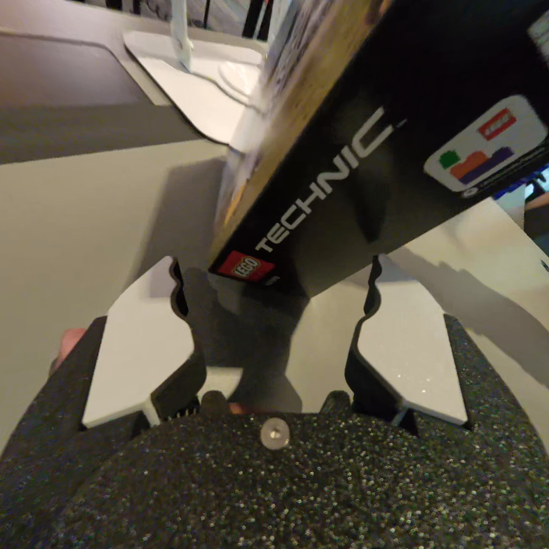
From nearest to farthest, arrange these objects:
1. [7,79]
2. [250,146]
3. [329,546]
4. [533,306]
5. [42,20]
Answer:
[329,546], [250,146], [7,79], [42,20], [533,306]

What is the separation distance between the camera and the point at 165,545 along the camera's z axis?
3.8cm

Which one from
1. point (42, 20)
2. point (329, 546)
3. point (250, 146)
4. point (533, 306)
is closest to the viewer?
point (329, 546)

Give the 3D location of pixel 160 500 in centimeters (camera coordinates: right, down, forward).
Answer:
(-1.9, 3.8, 4.2)

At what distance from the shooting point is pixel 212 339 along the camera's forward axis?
0.158 metres

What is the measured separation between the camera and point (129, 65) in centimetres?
23.5

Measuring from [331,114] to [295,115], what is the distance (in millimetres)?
19

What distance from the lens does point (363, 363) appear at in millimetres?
68

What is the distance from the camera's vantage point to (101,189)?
0.169m

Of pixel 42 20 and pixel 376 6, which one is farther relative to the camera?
pixel 42 20

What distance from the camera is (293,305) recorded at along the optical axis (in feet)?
0.647

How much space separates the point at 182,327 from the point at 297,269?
0.292 feet

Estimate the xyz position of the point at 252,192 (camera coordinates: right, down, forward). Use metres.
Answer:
(-0.010, -0.038, 0.111)

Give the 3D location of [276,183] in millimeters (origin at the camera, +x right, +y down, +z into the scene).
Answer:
(1, -37, 97)

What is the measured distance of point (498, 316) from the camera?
0.344 m

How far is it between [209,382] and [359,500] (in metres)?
0.120

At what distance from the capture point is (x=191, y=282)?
168 mm

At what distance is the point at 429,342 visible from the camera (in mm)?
74

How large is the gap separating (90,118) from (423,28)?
0.235m

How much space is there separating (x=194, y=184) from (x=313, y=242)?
13.4 cm

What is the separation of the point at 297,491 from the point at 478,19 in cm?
10.5

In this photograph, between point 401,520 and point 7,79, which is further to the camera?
point 7,79
